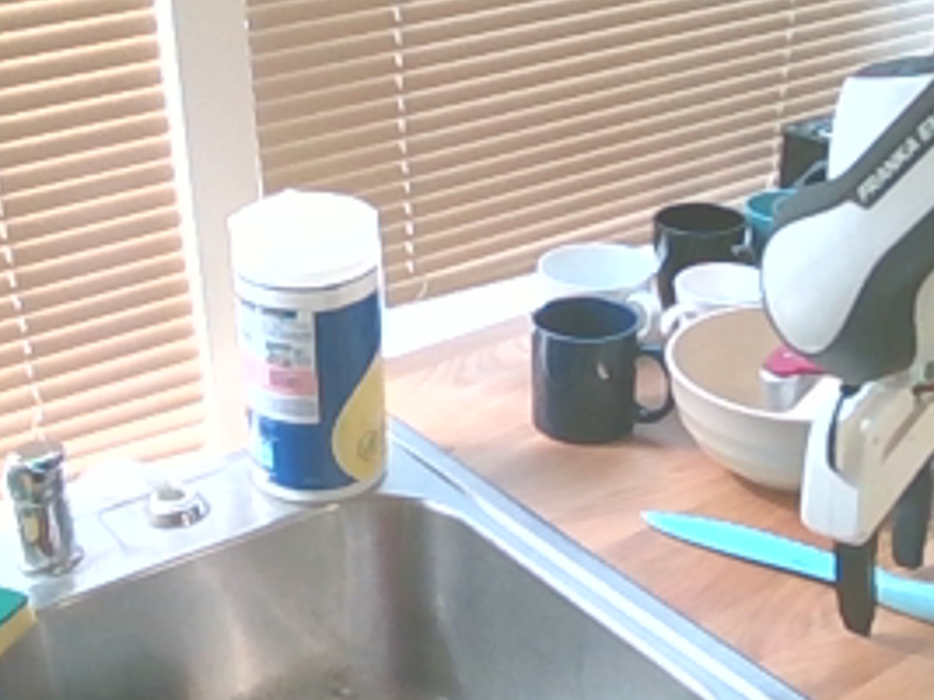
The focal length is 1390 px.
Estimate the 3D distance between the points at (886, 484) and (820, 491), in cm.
4.9
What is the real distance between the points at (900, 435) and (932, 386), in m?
0.033
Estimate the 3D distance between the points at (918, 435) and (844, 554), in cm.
8.3
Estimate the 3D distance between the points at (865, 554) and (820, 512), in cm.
6.4
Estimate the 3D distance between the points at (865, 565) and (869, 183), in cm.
29.8
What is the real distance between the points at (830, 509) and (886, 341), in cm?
16.2
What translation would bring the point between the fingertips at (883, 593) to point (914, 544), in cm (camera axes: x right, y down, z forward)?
2.7, -2.8, 1.8
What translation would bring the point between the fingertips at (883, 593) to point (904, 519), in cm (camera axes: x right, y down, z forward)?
2.0, -4.4, 1.6
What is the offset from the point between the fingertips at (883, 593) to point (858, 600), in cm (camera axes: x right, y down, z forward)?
-3.3, -0.6, -4.9
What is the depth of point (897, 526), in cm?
91.0
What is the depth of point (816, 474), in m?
0.772
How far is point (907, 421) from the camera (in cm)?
81.3
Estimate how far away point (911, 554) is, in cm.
91.1
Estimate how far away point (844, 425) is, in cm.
76.2
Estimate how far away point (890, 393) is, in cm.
78.2
